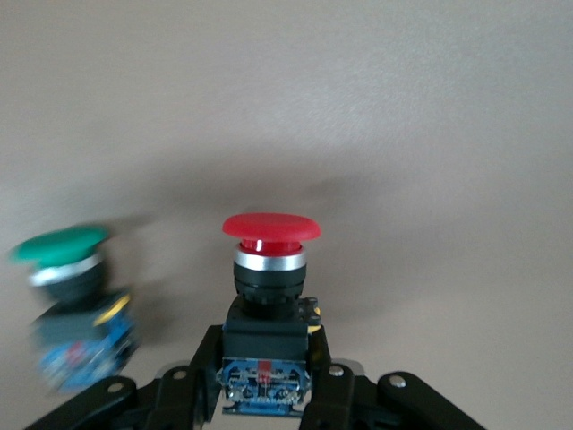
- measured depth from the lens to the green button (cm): 16.8
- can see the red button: Yes
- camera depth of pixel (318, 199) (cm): 18.7
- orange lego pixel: Not in the image
